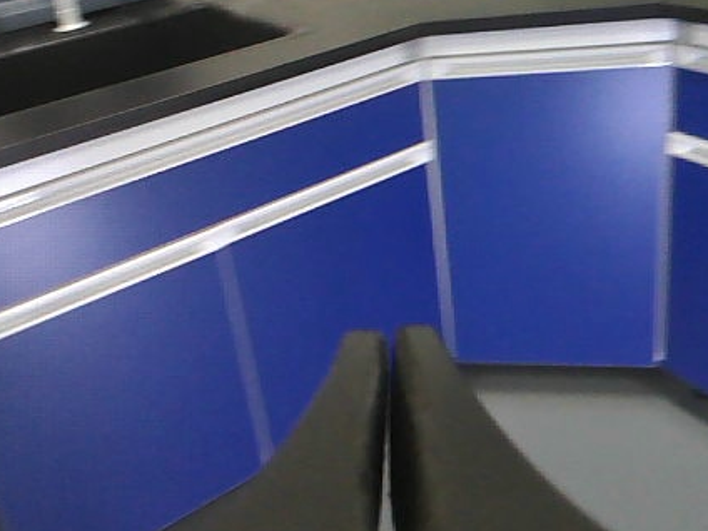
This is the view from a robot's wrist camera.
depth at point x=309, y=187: 128 centimetres
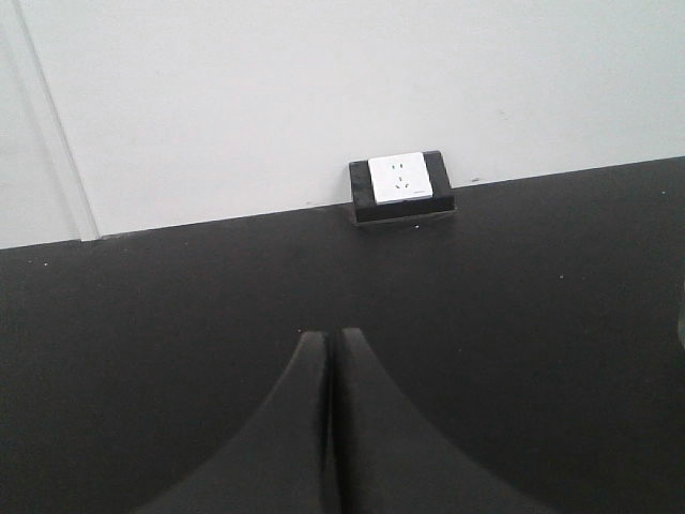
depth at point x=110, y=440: 45 centimetres
